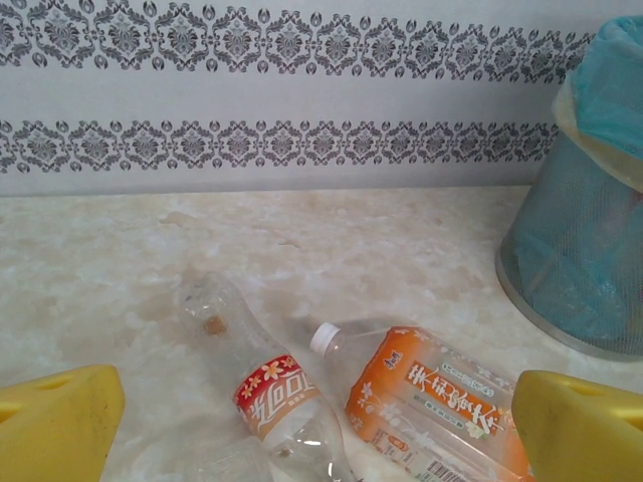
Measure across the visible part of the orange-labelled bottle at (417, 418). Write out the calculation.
Physical span ≈ 10.4 cm
Edges: (393, 461), (457, 349)
Span in pixels = √((457 − 393)² + (461 − 349)²) = 129 px
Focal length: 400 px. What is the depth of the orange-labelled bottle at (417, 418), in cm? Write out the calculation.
Depth = focal length × physical span ÷ span in pixels = 400 × 10.4 ÷ 129 = 32.2 cm
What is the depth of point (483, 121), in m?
0.599
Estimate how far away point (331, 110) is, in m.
0.534
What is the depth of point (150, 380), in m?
0.362
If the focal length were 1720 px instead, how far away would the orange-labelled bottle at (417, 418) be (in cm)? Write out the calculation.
Depth = focal length × physical span ÷ span in pixels = 1720 × 10.4 ÷ 129 = 138.7 cm
